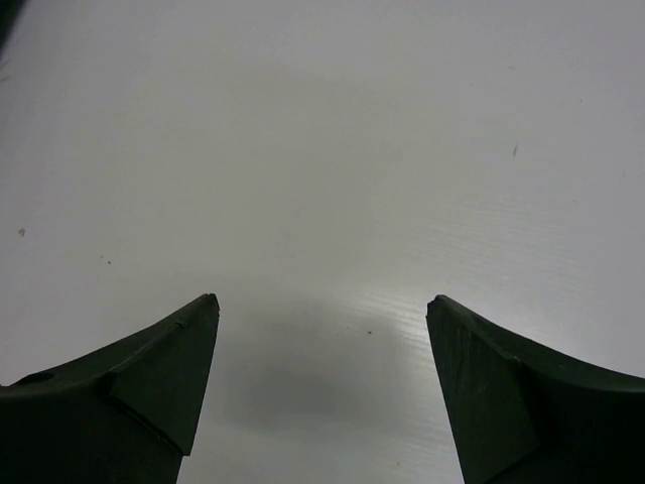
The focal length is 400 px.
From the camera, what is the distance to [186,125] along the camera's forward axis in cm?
34.2

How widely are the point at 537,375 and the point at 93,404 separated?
0.081m

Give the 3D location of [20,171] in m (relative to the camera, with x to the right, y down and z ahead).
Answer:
(-0.273, -0.066, 0.345)

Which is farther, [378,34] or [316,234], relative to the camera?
[378,34]

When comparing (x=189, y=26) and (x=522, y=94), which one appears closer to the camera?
(x=522, y=94)

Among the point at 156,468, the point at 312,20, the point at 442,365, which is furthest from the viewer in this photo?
the point at 312,20

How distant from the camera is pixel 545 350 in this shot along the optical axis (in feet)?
0.302

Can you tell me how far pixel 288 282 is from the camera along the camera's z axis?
301 millimetres

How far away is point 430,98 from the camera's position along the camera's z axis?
1.071ft

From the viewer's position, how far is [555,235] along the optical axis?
29.2 cm

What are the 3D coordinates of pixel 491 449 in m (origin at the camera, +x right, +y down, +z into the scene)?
(0.039, 0.048, 0.094)

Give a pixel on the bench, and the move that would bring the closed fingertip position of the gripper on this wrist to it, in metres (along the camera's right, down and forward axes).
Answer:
(323, 151), offset (-0.003, -0.099, 0.172)

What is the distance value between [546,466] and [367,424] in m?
0.218

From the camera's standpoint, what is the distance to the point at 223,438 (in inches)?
10.99

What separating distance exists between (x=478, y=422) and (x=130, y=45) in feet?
1.377

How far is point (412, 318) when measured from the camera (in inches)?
11.30

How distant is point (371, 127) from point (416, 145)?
4.0 cm

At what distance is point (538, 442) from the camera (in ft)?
0.240
